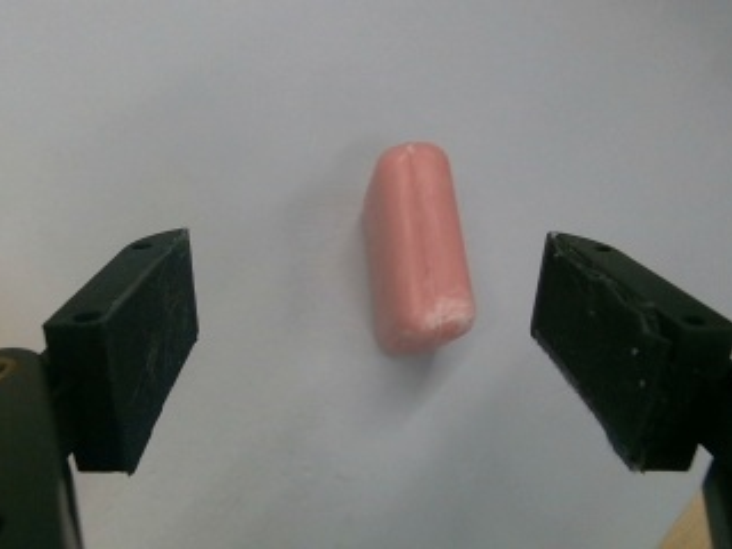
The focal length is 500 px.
range delta the point at (x=490, y=44) minus the point at (x=74, y=355)	21 cm.
the point at (x=44, y=227) camera depth	22 cm.
the point at (x=584, y=74) depth beyond the point at (x=422, y=447)	7 cm.
camera-to-point at (x=481, y=140) distance	26 cm.
